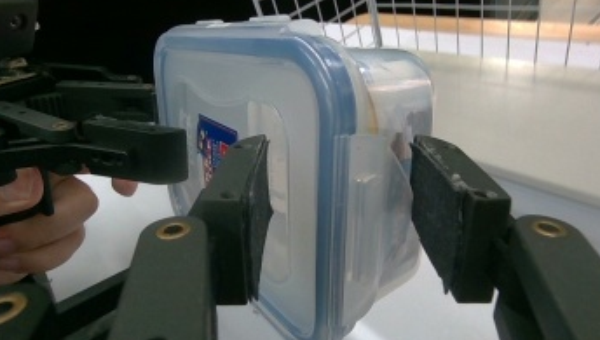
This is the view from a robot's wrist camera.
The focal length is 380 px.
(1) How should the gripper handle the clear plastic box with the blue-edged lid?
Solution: Grip it firmly but gently on opposite sides so that the plastic does not flex and the lid does not come loose.
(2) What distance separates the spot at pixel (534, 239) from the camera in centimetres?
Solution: 6.5 cm
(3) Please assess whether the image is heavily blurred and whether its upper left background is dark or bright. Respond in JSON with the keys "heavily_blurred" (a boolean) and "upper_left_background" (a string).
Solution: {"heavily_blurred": false, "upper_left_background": "dark"}
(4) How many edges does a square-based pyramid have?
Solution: Eight edges
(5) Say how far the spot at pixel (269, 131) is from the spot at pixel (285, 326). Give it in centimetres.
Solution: 6.9 cm
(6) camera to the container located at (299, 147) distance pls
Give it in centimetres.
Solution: 9.7 cm
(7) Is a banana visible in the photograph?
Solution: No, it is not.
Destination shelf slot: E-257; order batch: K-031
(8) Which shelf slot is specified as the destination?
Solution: Slot E-257
